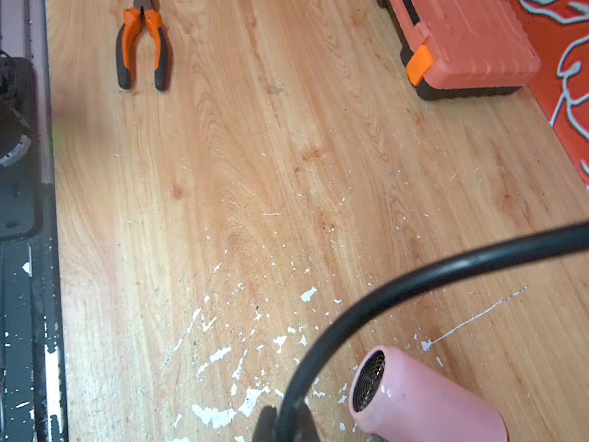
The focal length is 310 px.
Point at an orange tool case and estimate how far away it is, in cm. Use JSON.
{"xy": [467, 54], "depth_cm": 43.4}
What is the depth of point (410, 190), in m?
0.408
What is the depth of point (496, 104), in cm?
50.0
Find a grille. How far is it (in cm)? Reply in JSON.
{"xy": [367, 383], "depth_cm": 28.3}
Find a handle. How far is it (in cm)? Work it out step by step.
Position in the image: (151, 17)
Endpoints: (153, 10), (166, 89)
Apparent size = √((166 - 153)² + (89 - 10)²) = 80 px
Actual size ≈ 10.4 cm
Distance from the camera = focal length · actual size / apparent size = 310 · 10.4 / 80 = 40.3 cm
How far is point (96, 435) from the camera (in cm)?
25.7
